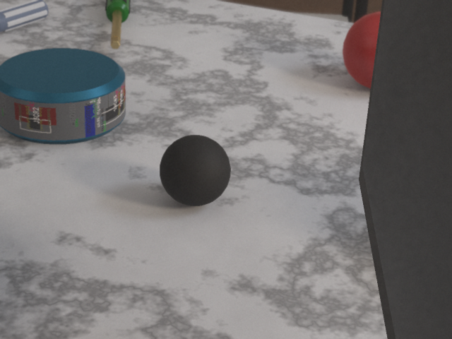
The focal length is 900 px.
the ball at (195, 170) camera distance - 0.48 m
the can at (61, 95) depth (from camera) - 0.55 m
d(the can at (61, 95), the ball at (195, 170)) - 0.12 m
lens-to-spot at (320, 159) distance - 0.56 m
